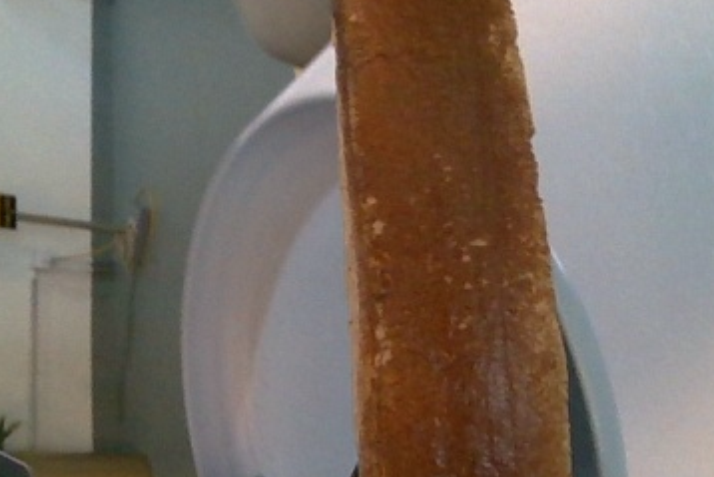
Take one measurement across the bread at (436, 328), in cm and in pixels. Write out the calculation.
Physical size ~ 1.9 cm
Endpoints: (352, 333), (556, 321)
Apparent size = sqrt((556 - 352)**2 + (333 - 321)**2) = 204 px
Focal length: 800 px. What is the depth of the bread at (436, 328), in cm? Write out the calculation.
Distance from the camera = focal length * physical size / apparent size = 800 * 1.9 / 204 = 7.5 cm
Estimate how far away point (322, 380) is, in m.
0.29
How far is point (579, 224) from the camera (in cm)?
52.2
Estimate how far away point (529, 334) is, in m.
0.07
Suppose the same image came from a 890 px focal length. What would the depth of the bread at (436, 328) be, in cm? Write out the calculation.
Distance from the camera = focal length * physical size / apparent size = 890 * 1.9 / 204 = 8.3 cm
